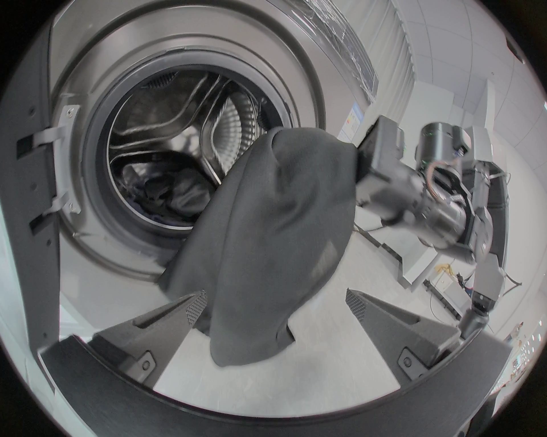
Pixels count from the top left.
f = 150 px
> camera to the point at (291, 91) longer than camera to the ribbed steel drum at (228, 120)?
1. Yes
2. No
2
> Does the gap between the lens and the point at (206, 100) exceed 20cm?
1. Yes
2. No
1
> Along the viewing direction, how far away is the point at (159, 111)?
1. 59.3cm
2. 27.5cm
2
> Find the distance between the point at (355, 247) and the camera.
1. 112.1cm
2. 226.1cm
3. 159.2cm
3
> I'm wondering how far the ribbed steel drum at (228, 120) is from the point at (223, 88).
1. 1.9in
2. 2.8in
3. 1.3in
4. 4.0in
4
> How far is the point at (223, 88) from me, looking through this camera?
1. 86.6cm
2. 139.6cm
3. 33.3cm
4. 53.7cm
3
